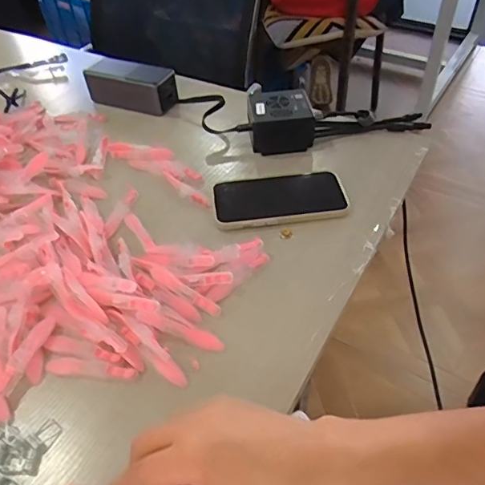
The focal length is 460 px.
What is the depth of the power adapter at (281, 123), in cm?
57.6
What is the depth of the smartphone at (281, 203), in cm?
50.4
